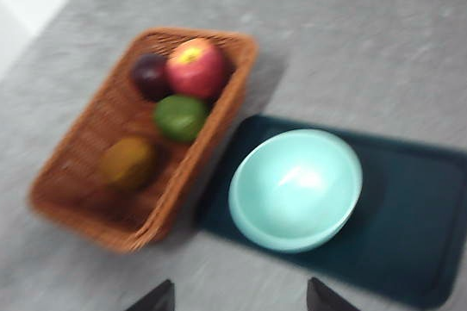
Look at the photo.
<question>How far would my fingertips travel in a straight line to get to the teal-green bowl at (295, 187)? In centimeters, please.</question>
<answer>It's 30.6 cm.</answer>
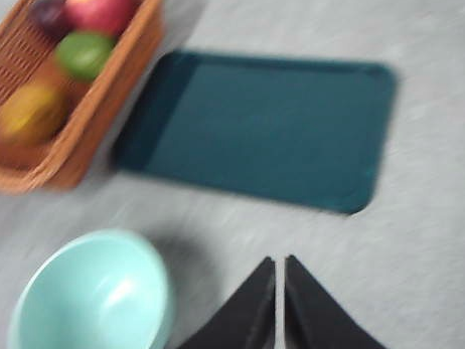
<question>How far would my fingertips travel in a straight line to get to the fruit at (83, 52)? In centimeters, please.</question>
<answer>It's 43.1 cm.</answer>
